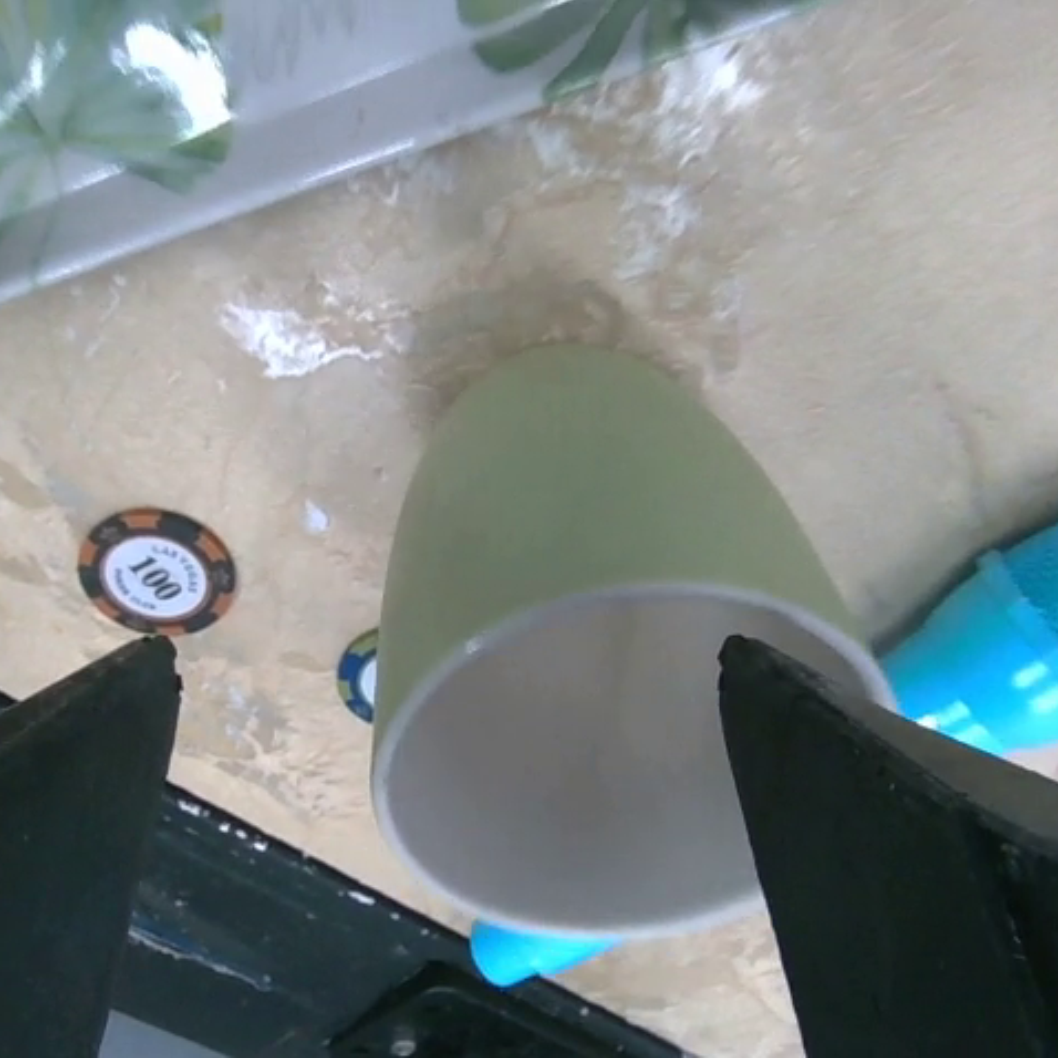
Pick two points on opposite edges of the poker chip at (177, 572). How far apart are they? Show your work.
Actual size: about 4.0 cm
Edges: (78, 572), (235, 572)
Size in pixels = 235 - 78 = 157 px
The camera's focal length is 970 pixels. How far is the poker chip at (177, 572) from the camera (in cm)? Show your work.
Distance from the camera = focal length * actual size / size in pixels = 970 * 4.0 / 157 = 24.7 cm
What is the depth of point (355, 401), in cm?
22.1
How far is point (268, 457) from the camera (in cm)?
23.0
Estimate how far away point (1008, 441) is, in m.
0.231
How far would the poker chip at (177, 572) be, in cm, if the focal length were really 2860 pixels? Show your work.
Distance from the camera = focal length * actual size / size in pixels = 2860 * 4.0 / 157 = 72.9 cm
